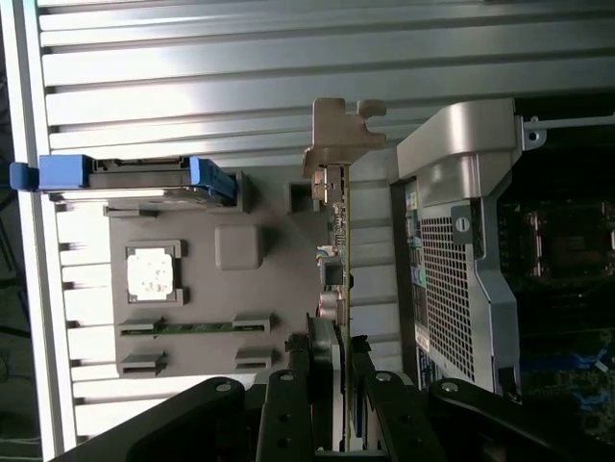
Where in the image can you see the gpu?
[341,242]

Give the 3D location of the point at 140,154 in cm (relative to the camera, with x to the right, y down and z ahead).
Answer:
(-17.0, -8.3, 38.7)

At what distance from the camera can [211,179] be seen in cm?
24.2

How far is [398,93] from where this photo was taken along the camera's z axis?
386 mm

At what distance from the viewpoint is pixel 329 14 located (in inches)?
15.16

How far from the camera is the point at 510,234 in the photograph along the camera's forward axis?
36.9 centimetres

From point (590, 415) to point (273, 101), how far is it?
0.449m

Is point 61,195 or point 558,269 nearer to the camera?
point 61,195

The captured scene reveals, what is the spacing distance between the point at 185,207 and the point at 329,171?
22.3 centimetres

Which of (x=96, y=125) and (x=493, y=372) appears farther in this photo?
(x=96, y=125)

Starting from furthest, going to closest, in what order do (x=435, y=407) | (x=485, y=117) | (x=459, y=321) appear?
(x=459, y=321) > (x=485, y=117) > (x=435, y=407)

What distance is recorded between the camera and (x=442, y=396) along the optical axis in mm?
98

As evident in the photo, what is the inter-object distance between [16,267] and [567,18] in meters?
1.520

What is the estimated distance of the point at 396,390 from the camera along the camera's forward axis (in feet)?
0.325

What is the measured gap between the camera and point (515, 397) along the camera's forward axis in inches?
8.72

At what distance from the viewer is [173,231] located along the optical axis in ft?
1.245

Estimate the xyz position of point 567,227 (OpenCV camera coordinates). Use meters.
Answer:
(0.258, -0.008, 0.370)

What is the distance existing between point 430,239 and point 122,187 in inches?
9.13
